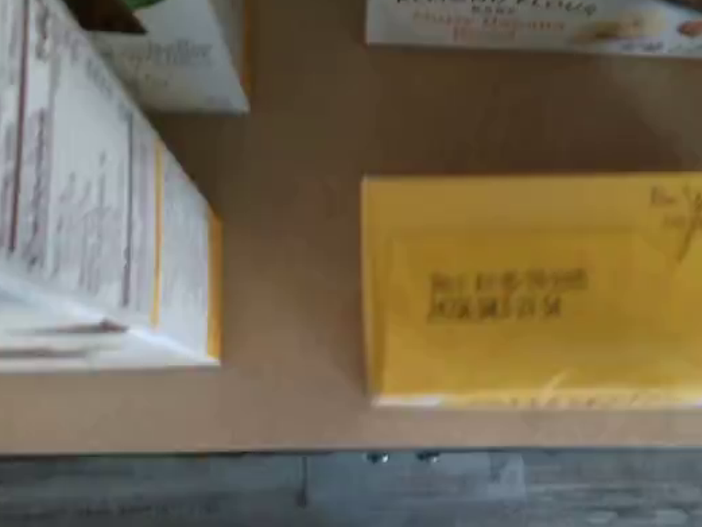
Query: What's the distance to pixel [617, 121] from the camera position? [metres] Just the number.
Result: 0.304
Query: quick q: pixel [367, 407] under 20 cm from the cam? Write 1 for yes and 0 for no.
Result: 0
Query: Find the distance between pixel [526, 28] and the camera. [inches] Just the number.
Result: 11.6
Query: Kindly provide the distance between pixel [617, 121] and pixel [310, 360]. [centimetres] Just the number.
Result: 14.6
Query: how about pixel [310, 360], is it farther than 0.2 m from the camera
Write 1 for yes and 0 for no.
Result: 1
